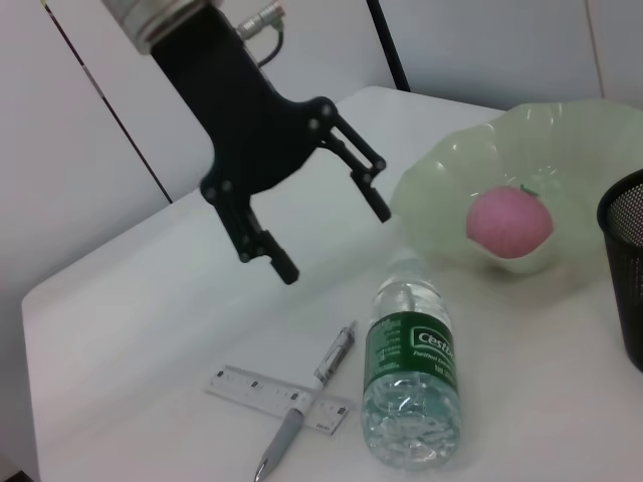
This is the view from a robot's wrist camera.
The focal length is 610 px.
### Does the gap between the lens and the point at (127, 137) exceed 14 in? Reply YES or NO.
YES.

### Tell me the distance from the viewpoint to the point at (472, 136). Answer in inches.
22.5 in.

### what depth is the point at (193, 213) at
Answer in inches.
32.2 in.

### Please compute the straight-line distance between the point at (444, 16) and the point at (442, 158). Answer in inches.
10.7 in.

### am i right that the point at (444, 16) is further from camera than the point at (442, 158)
Reply YES or NO.
YES.

### How far does the camera sit from the point at (40, 47), in inches?
29.3 in.

